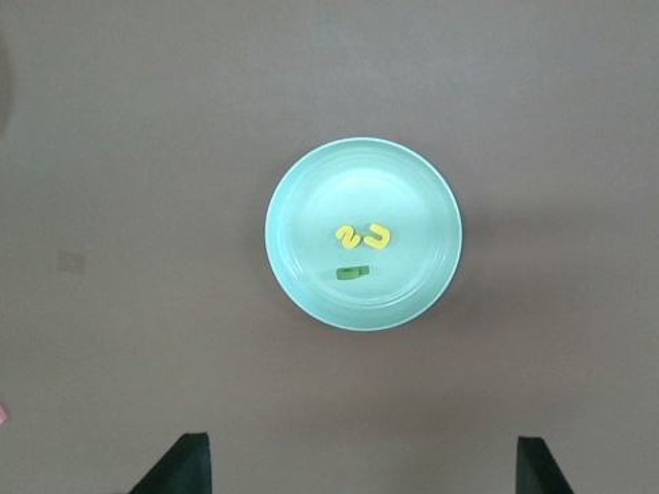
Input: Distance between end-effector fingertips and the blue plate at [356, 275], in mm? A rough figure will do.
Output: Approximately 395 mm
